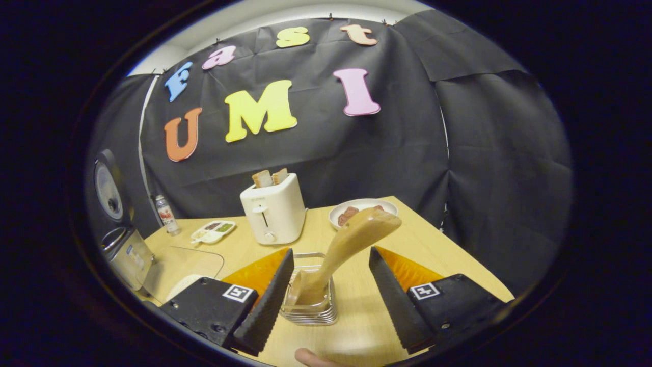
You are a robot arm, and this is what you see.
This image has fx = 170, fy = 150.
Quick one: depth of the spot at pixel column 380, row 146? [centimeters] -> 66.3 cm
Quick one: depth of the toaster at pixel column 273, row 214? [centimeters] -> 36.6 cm
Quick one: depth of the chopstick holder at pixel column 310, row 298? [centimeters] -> 14.3 cm
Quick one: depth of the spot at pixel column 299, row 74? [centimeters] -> 59.5 cm
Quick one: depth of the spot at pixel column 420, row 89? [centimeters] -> 59.6 cm
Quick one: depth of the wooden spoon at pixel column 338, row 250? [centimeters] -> 11.7 cm
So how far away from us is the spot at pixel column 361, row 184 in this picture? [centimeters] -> 69.9 cm
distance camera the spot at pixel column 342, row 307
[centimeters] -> 18.0 cm
